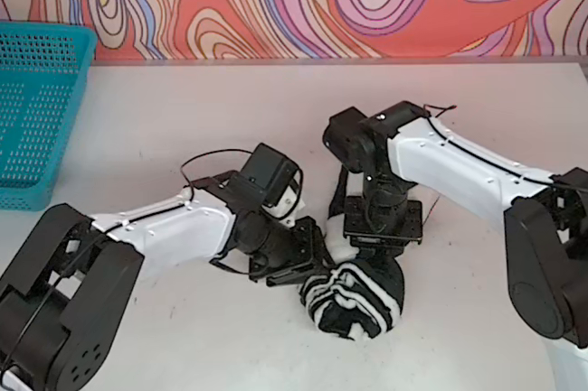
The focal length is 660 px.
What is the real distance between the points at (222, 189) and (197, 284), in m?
0.273
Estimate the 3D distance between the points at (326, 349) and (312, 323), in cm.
5.4
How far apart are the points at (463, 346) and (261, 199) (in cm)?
36.7
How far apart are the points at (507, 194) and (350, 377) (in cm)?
40.4
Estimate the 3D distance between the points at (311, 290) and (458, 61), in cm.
59.6
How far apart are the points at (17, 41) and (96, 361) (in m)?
0.769
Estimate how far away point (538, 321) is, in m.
0.581
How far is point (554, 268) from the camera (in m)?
0.557
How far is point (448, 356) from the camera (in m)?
0.892
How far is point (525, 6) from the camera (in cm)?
117.5
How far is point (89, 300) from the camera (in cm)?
50.8
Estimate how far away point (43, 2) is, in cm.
115.9
